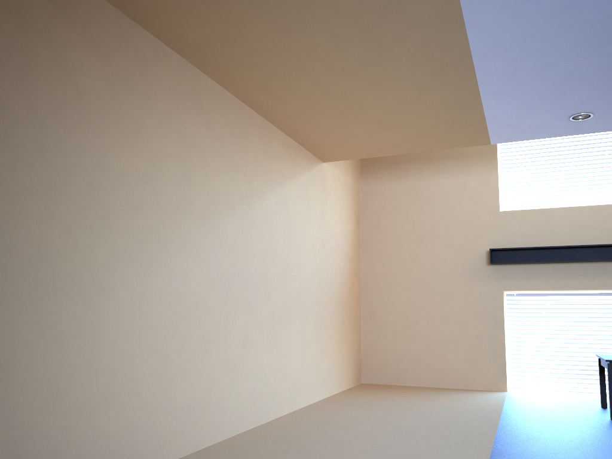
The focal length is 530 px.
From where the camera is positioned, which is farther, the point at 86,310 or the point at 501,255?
the point at 501,255

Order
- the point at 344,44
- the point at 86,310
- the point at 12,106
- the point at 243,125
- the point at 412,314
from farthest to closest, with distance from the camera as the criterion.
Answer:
the point at 412,314, the point at 243,125, the point at 344,44, the point at 86,310, the point at 12,106

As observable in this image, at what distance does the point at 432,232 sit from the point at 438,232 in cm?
10

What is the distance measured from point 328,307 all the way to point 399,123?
2598mm

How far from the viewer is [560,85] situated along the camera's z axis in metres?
4.58

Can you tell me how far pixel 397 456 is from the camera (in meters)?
3.95

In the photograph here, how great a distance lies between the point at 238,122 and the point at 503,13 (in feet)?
7.96

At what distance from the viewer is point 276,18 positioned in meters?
3.57

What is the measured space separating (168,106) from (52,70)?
105cm

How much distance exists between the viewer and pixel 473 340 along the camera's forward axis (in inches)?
298

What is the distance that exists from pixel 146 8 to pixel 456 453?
388cm

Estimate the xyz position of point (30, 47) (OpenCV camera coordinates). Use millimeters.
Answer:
(-1477, -1052, 2844)

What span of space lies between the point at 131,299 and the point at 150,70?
1629 millimetres

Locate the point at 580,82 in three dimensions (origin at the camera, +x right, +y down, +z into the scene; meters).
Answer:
(2.34, -1.37, 4.51)

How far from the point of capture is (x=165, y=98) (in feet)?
12.8

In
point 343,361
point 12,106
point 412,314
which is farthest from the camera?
point 412,314

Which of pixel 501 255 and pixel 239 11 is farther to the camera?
pixel 501 255

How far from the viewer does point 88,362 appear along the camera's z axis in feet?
10.2

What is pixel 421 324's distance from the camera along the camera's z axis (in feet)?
25.9

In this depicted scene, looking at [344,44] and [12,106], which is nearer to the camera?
[12,106]

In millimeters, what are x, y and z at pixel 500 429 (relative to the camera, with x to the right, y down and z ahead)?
(1806, 1726, 4918)

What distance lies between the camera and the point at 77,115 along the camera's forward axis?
10.3 feet

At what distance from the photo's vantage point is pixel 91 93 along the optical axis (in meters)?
3.23
